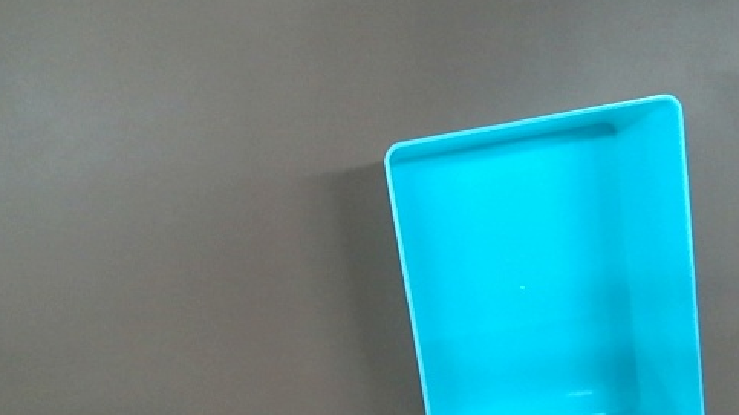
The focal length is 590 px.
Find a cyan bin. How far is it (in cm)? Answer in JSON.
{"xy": [548, 300], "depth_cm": 59.8}
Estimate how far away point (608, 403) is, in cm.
61.8
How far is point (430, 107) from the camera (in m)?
0.564
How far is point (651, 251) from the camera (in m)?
0.545
